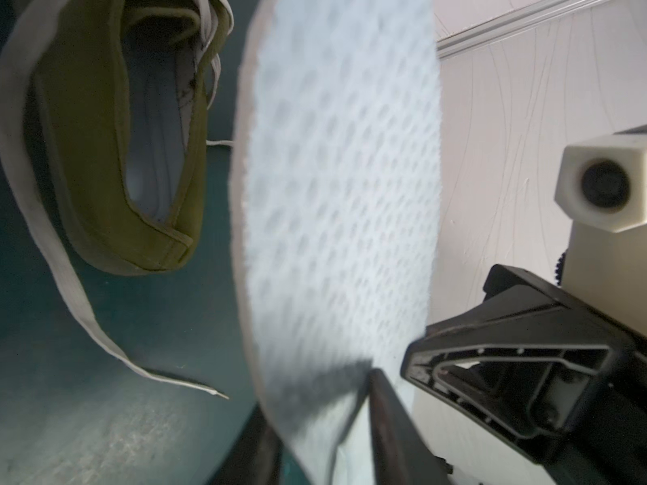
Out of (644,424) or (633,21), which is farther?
(633,21)

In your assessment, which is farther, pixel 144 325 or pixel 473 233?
pixel 473 233

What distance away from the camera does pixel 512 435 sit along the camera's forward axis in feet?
0.402

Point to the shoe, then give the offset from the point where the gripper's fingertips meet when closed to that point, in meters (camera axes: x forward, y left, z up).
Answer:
(111, 168), offset (0.042, 0.110, 0.084)

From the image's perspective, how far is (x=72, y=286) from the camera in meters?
0.163

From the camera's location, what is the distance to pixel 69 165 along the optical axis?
0.136 m

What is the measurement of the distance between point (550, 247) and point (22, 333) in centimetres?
75.6

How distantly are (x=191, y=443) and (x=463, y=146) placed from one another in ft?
2.342

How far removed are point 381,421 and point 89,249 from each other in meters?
0.170

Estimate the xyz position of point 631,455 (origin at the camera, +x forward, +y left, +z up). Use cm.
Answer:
(9.7, -11.0, -7.1)

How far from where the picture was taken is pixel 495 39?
24.14 inches

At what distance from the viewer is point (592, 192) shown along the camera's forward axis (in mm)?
104

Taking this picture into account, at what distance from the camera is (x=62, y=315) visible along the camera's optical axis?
0.160 metres

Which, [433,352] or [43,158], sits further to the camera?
[43,158]

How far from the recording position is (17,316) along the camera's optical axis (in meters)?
0.145

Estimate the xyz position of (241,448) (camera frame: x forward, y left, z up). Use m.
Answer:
(0.067, 0.020, -0.047)

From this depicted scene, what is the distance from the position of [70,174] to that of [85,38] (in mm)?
61

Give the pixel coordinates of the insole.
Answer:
(337, 209)

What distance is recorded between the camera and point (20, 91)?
0.457ft
